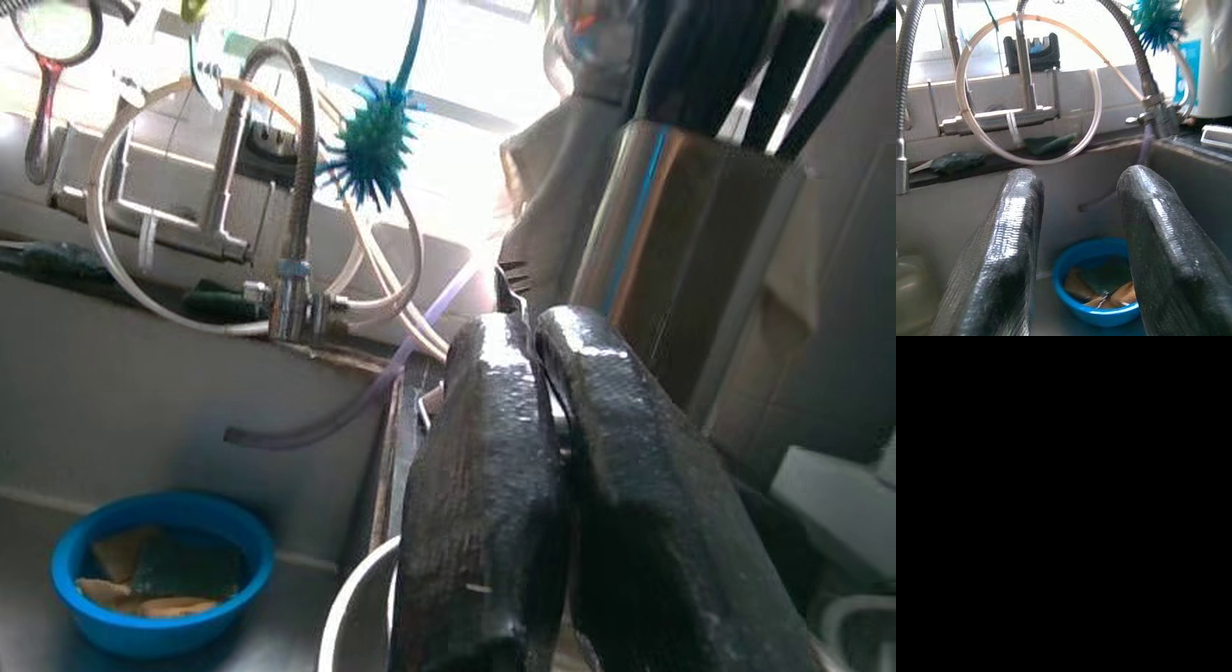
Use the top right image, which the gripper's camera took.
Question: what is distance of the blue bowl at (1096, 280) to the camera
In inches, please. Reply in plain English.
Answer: Depth: 18.0 in.

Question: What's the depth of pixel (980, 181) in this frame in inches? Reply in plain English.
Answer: The camera is 16.7 in from pixel (980, 181).

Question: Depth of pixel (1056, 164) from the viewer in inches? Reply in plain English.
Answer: I'd estimate 18.1 in.

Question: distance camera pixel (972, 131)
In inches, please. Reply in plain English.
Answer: Depth: 15.7 in.

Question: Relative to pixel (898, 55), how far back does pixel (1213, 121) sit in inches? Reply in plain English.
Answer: By about 7.8 in.

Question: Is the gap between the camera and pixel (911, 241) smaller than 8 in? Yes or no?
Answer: No.

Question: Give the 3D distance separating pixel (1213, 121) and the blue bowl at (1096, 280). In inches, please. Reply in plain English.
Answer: Somewhere around 12.6 in.

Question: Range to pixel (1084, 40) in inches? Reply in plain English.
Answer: Depth: 16.4 in.

